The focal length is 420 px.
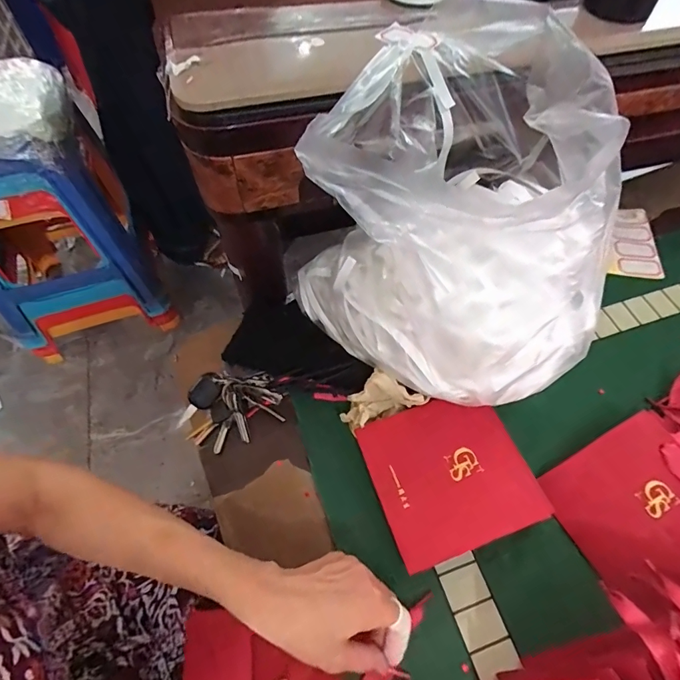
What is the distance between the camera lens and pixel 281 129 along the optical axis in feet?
1.215

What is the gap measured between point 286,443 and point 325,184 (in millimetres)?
282

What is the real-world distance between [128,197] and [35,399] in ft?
1.841

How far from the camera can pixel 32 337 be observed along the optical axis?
0.991 metres

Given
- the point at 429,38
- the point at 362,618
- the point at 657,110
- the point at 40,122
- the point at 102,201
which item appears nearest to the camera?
the point at 362,618

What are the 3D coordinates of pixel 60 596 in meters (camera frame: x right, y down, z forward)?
(-0.274, 0.251, 0.415)

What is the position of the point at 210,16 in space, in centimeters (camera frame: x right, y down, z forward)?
(-12.5, -31.1, 40.9)

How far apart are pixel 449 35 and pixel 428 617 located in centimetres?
60.8

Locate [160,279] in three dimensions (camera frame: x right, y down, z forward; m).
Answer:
(-0.494, -0.167, 1.164)

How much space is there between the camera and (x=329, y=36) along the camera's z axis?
39.9 cm

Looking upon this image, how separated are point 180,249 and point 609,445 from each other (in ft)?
3.652

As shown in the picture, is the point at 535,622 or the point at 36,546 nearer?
the point at 535,622

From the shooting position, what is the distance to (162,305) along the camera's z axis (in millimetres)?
1025

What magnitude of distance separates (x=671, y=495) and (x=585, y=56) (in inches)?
15.36

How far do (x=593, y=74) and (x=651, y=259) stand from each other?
1.400ft

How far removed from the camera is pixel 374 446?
434 millimetres

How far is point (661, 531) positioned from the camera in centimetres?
39.6

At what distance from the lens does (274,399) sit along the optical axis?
483 mm

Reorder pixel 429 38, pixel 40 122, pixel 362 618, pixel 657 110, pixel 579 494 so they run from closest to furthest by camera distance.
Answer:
1. pixel 362 618
2. pixel 429 38
3. pixel 579 494
4. pixel 657 110
5. pixel 40 122

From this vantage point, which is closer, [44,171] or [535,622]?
[535,622]

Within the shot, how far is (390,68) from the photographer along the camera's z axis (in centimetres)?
34.8

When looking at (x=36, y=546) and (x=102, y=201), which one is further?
(x=102, y=201)

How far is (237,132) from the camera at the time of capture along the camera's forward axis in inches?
14.40
